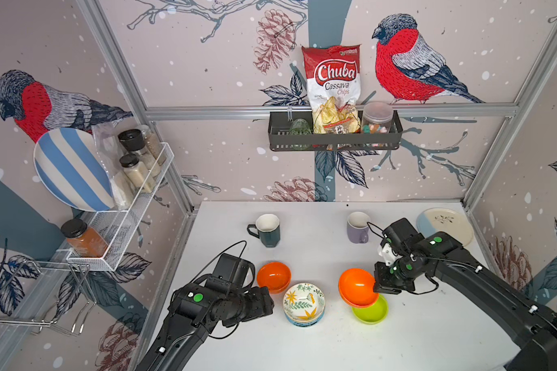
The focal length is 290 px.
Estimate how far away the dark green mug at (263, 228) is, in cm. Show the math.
Actual size ≈ 10.7 cm
Edge pixels: (263, 213), (263, 243)
Size in pixels = 243 - 213 = 30 px
Depth = focal length · actual size / size in pixels = 290 · 10.7 / 30 = 103.4 cm
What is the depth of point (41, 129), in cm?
62.9
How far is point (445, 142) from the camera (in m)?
1.098
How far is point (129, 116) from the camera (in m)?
0.913
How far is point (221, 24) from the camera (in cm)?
79.2
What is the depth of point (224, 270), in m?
0.564
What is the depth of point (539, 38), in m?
0.809
